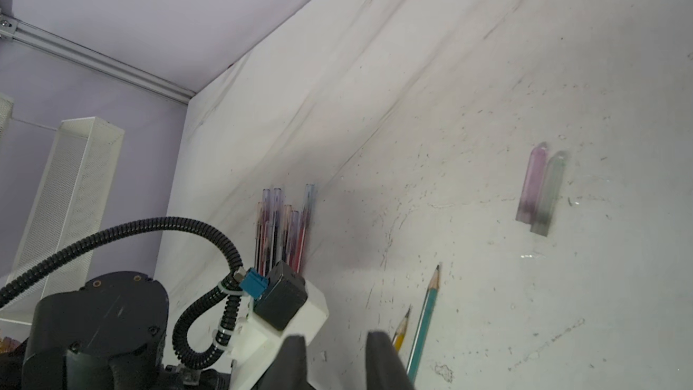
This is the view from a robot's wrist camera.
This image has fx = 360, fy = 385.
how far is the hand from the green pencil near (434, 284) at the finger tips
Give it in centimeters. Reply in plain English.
The green pencil near (434, 284) is located 19.7 centimeters from the end effector's fingertips.
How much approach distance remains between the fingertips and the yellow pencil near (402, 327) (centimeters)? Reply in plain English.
The fingertips would draw level with the yellow pencil near (402, 327) after a forward move of 13.4 centimeters.
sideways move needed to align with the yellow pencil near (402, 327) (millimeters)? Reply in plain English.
The left/right displacement of the yellow pencil near (402, 327) relative to the tool tip is 56 millimeters right.
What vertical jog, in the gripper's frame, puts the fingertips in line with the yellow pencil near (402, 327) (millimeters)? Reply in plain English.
The gripper's vertical error to the yellow pencil near (402, 327), expressed in its own frame, is 158 millimeters down.
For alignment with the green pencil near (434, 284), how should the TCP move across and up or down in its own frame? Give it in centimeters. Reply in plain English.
To center the green pencil near (434, 284) on the tool axis, the gripper moves 7.7 centimeters right and 11.8 centimeters down.
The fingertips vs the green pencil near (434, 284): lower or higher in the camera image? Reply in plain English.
In the camera image, the fingertips appear lower than the green pencil near (434, 284).
